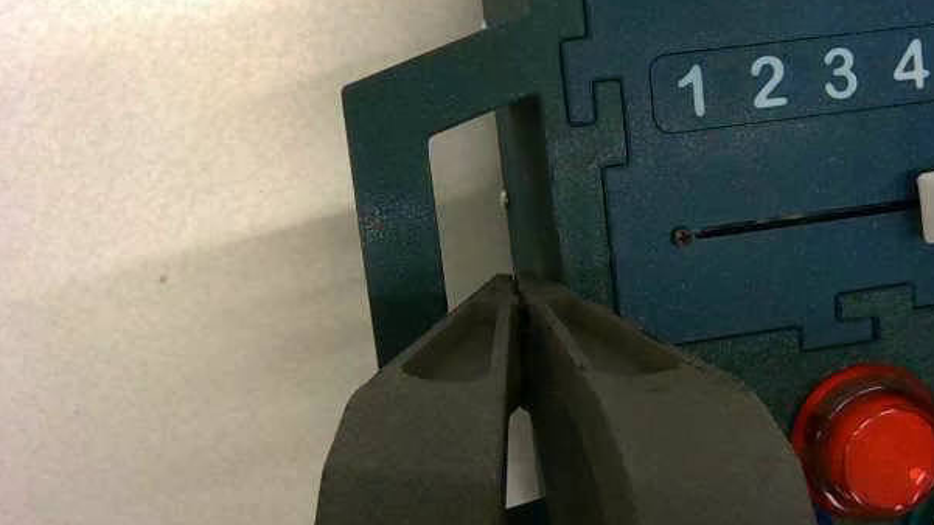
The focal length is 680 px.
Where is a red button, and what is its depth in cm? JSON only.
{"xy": [871, 427], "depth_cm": 12.9}
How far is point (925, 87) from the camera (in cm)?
13.3
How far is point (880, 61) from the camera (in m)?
0.131
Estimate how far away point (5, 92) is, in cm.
19.9
